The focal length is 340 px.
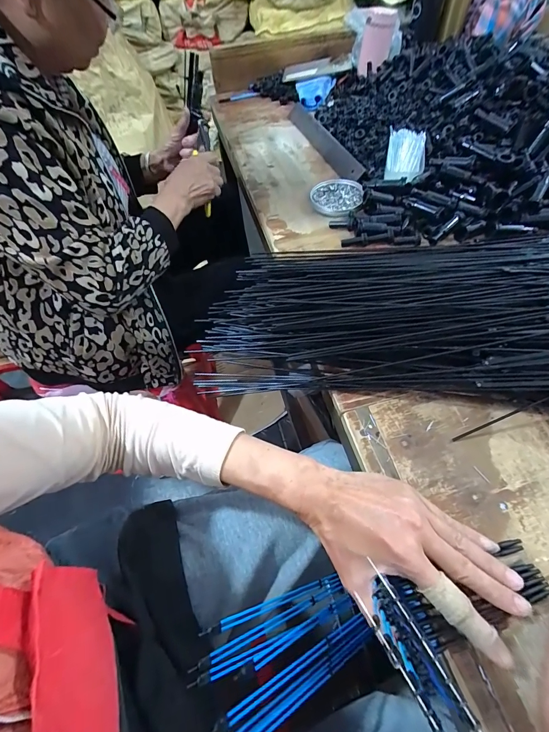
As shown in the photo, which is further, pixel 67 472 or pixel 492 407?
pixel 492 407

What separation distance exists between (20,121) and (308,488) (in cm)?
51.2

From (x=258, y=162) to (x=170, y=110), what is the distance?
1.619m

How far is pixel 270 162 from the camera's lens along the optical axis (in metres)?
0.653

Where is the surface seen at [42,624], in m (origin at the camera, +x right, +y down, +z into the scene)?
(-0.124, 0.139, 0.180)

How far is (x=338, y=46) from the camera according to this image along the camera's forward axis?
2.723 ft

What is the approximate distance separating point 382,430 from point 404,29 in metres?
0.979

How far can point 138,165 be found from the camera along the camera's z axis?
0.736m

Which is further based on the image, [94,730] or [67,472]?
[67,472]

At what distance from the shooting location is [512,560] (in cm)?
27.8

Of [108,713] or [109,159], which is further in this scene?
[109,159]

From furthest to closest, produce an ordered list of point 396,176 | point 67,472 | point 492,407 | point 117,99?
point 117,99 > point 396,176 > point 492,407 > point 67,472

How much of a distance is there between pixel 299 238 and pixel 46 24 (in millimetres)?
398

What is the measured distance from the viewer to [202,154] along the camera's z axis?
0.640 metres

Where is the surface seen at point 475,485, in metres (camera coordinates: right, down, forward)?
(0.187, 0.112, 0.314)

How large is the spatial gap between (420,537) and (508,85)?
714mm

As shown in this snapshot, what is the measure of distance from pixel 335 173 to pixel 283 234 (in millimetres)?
198

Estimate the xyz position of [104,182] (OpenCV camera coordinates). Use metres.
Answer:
(-0.266, -0.286, 0.526)

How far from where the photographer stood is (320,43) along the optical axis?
83.8 cm

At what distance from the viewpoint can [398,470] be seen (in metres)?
0.328

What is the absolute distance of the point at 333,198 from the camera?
56.9 centimetres

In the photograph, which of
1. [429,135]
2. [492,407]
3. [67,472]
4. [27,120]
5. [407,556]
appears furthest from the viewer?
[429,135]

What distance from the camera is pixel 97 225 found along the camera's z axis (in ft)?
1.586
